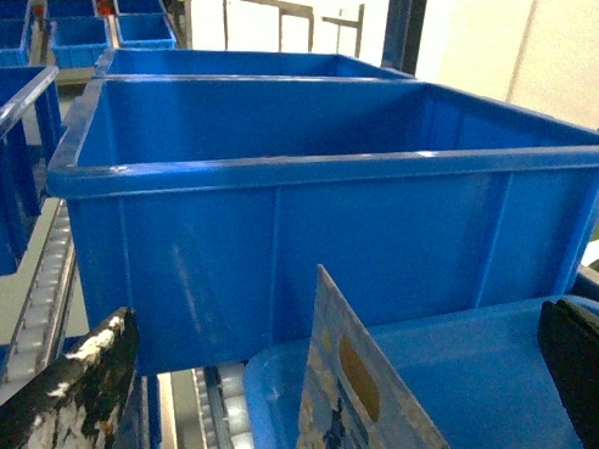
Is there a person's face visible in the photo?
No, there is no person's face visible.
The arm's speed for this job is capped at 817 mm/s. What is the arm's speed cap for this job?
The arm's speed is capped at 817 mm/s.
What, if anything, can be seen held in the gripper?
No object can be seen held in the gripper.
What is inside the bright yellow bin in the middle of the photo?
The bin there is blue, not yellow.
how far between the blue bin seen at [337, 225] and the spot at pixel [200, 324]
12.3 centimeters.
